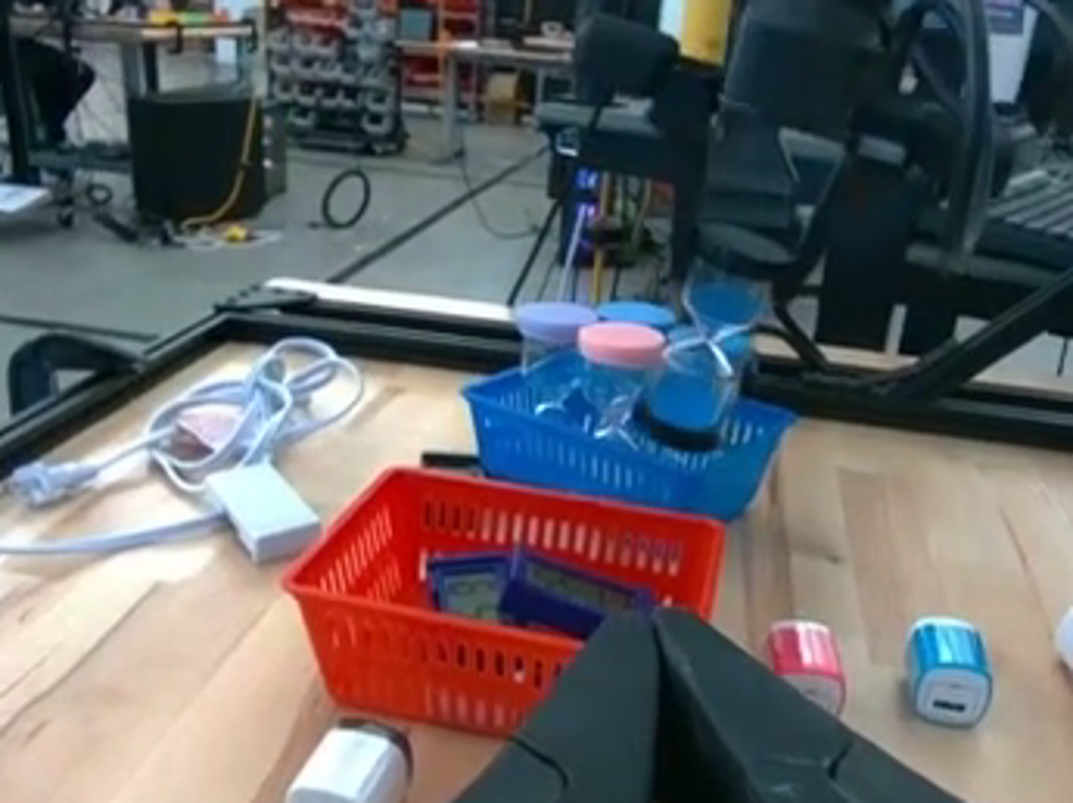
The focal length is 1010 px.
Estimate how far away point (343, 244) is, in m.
4.49
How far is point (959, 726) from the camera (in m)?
0.41
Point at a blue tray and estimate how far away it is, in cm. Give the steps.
Position in the image: (539, 452)
Edge pixels: (473, 427), (769, 463)
Size in the image = sqrt((769 - 473)^2 + (463 - 427)^2) = 298 px
Real size: about 16.0 cm
Distance from the camera = focal length * real size / size in the image = 1010 * 16.0 / 298 = 54.2 cm
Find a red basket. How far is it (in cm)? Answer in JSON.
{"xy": [436, 667], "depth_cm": 36.2}
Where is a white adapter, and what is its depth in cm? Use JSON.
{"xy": [346, 792], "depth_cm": 31.0}
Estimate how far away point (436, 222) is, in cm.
475.8
